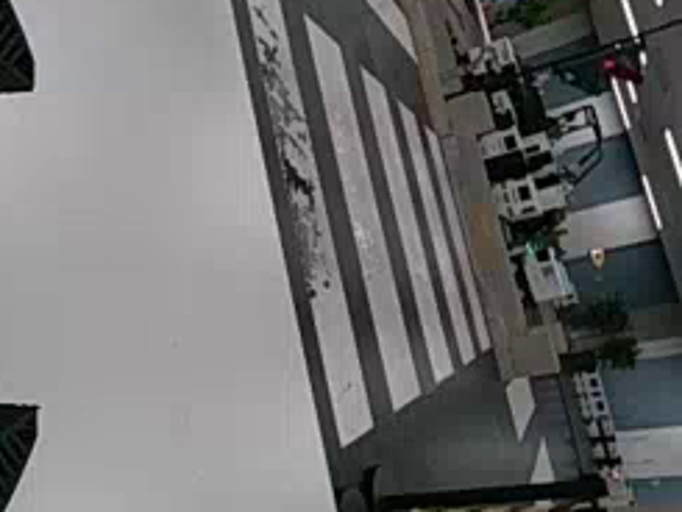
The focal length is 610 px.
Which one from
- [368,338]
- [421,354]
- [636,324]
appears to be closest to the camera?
[368,338]

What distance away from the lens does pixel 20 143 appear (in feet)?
1.138

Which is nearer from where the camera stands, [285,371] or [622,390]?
[285,371]

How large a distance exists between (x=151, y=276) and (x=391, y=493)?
266.9cm

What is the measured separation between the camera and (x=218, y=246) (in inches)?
20.84

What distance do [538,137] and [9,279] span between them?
10186 millimetres

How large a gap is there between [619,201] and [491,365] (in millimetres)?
10230

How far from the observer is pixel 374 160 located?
13.172 feet

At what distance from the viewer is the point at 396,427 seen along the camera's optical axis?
10.305 ft

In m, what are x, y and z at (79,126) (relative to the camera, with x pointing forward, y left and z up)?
(0.400, 0.183, 0.091)

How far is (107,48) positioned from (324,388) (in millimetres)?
2144

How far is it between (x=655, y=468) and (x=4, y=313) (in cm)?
1642.1

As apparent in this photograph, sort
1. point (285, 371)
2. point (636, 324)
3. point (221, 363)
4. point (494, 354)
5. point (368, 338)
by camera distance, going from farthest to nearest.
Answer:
point (636, 324) > point (494, 354) > point (368, 338) > point (285, 371) > point (221, 363)

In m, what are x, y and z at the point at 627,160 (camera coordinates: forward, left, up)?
(14.650, -6.420, 2.196)

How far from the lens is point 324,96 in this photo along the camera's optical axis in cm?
340.0

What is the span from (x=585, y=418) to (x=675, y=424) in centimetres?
177.2

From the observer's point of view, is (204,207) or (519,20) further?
(519,20)

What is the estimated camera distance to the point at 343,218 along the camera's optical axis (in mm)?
3193

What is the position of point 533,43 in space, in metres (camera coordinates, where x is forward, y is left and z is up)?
(15.140, -4.539, 5.131)

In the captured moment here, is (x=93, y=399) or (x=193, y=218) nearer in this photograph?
(x=93, y=399)

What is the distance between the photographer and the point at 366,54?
14.879 ft

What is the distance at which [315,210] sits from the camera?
112.59 inches

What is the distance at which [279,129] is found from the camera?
8.815 feet
